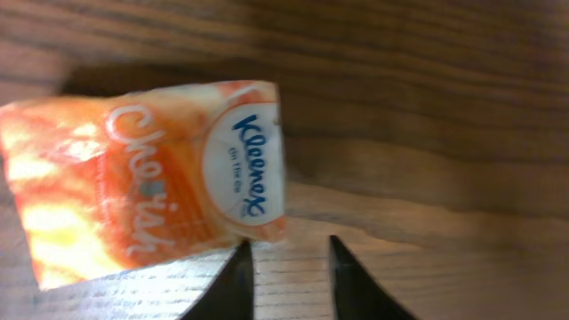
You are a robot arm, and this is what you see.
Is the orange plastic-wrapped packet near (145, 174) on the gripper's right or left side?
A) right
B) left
B
